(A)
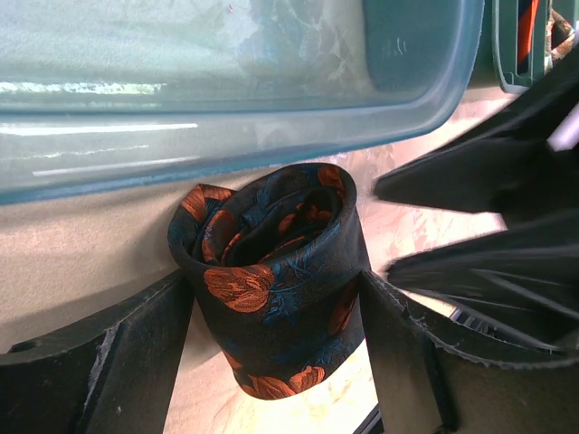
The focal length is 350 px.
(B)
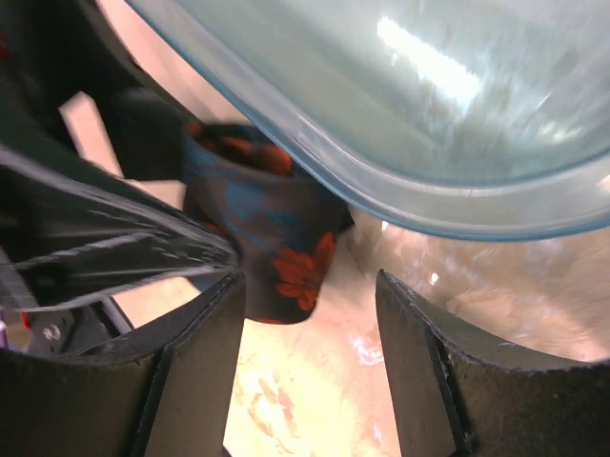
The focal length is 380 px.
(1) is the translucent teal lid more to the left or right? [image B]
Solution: right
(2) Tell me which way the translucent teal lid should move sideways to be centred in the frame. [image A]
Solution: right
